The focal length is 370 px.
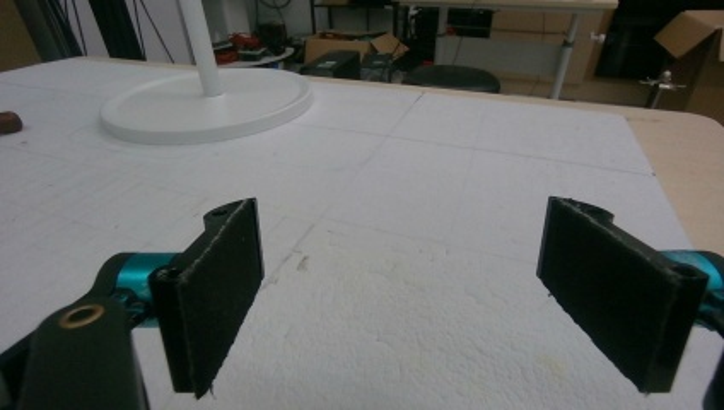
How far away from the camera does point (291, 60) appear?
309.0cm

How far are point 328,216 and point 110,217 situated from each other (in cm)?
13.3

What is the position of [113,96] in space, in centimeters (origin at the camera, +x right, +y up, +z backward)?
(-26.7, 11.6, -39.6)

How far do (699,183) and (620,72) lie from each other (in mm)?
2417

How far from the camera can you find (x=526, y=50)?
1.787m

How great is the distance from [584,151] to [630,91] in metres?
2.391

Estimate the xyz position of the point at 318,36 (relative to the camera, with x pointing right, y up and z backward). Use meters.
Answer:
(-0.330, 1.264, -2.792)

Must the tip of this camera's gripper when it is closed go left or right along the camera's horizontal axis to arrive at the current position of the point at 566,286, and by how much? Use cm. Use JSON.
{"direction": "right", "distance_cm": 4.2}

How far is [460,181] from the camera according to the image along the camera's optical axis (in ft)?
0.833

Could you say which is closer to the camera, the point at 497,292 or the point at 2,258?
the point at 497,292

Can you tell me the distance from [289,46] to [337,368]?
11.140 ft

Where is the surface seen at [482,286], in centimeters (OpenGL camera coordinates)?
(5.6, -3.8, -17.4)

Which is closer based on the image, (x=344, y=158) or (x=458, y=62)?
(x=344, y=158)

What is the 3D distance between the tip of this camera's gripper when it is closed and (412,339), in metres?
0.063

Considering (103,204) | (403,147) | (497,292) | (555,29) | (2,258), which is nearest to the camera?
(497,292)

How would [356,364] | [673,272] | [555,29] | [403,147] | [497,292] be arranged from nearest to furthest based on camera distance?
[673,272] → [356,364] → [497,292] → [403,147] → [555,29]

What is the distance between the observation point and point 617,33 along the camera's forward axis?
208.0 cm

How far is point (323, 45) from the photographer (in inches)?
102.34

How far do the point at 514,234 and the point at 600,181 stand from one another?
0.096 meters

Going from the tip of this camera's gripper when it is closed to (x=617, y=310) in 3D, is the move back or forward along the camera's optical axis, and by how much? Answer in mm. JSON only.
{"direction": "back", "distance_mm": 38}

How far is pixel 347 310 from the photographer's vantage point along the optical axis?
16.3 centimetres

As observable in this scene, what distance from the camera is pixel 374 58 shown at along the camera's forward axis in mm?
1932

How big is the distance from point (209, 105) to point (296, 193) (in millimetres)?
183

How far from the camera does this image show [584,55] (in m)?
2.003

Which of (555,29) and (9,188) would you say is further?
(555,29)

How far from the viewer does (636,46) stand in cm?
207.5

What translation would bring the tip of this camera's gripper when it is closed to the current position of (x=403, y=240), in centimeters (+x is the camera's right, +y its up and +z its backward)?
(1.4, -1.3, -9.1)
